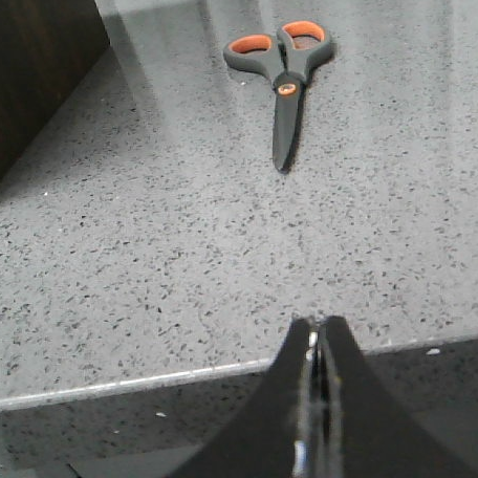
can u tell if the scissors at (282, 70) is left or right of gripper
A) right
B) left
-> B
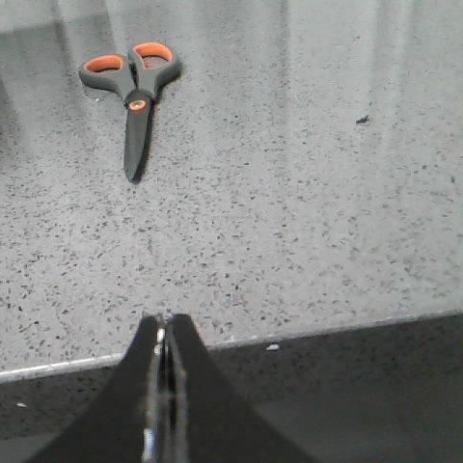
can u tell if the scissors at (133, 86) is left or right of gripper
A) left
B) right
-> A
